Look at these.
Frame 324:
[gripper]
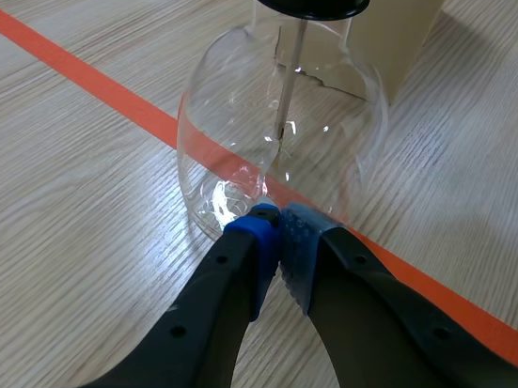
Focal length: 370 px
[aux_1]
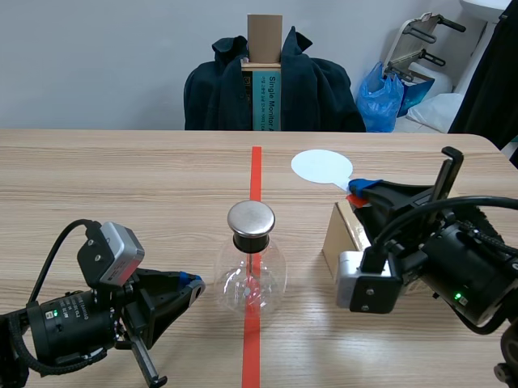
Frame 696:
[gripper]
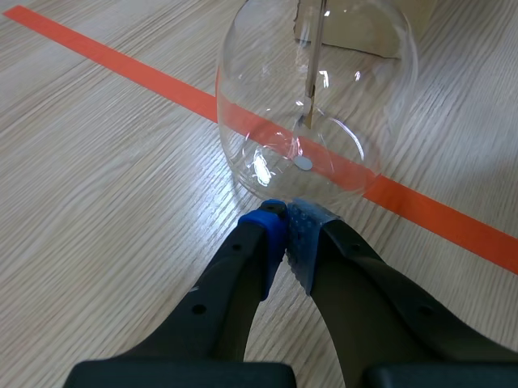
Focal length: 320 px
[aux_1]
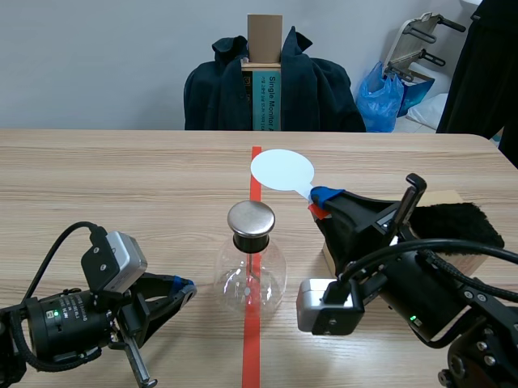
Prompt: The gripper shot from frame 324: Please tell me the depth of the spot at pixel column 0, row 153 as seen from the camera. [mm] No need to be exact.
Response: 216 mm, roughly.

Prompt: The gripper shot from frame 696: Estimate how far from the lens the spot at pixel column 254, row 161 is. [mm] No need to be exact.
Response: Its depth is about 215 mm.

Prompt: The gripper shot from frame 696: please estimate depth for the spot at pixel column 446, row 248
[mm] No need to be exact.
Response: That's 163 mm.

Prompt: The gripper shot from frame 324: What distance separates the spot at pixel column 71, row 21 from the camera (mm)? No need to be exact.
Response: It's about 306 mm away.

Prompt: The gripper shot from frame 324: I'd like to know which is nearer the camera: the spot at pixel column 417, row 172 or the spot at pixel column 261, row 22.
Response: The spot at pixel column 261, row 22 is closer to the camera.

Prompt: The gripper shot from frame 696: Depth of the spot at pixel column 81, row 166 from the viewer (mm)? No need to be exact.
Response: Looks like 203 mm.

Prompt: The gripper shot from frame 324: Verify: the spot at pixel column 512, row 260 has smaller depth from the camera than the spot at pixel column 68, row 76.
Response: yes

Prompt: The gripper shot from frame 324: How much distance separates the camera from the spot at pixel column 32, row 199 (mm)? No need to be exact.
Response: Around 199 mm.

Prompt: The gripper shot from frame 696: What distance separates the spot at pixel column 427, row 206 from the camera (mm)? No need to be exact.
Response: I'd say 177 mm.

